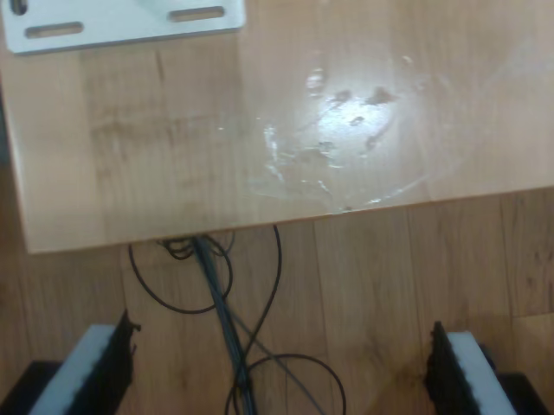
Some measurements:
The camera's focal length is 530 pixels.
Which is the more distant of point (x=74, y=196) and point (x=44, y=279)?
point (x=44, y=279)
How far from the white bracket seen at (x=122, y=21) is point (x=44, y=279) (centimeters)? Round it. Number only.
91
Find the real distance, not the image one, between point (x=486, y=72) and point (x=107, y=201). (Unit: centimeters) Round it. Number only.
23
